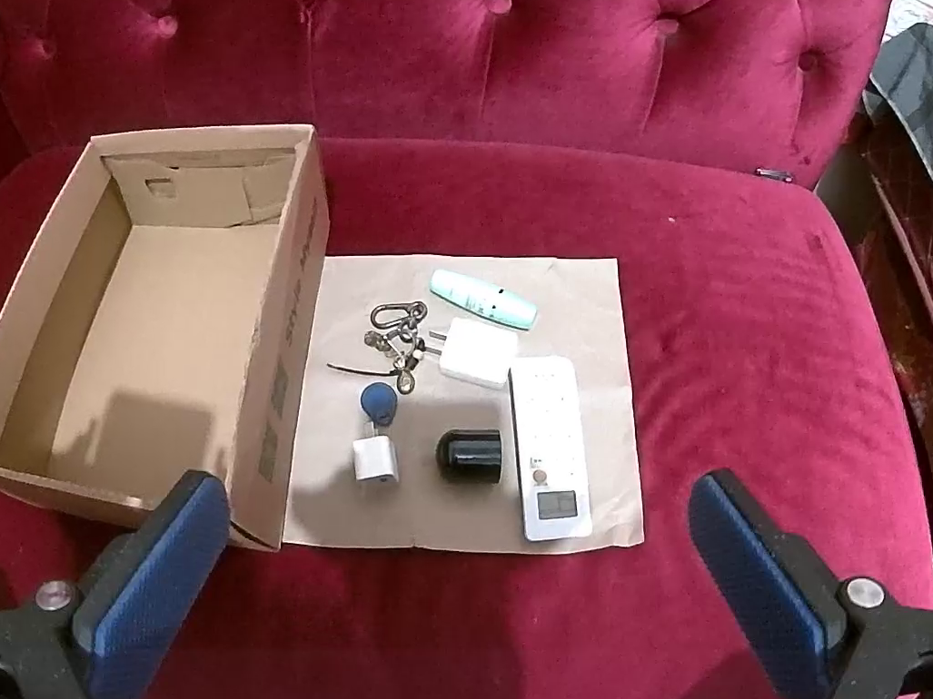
Query: Between the empty cardboard box located at (283, 338) and the image centre, which has the smaller pixel x-coordinate, the object or the centre?
Result: the object
Query: From the camera's view, which side of the white remote located at (549, 456) should I push, left or right, to slide it toward the small white cube located at (376, 462)?
Result: right
Query: Tap the white remote located at (549, 456) on its right side, camera view. Does the white remote located at (549, 456) end up farther or closer, relative to the blue-headed tag located at (376, 403)?
Result: closer
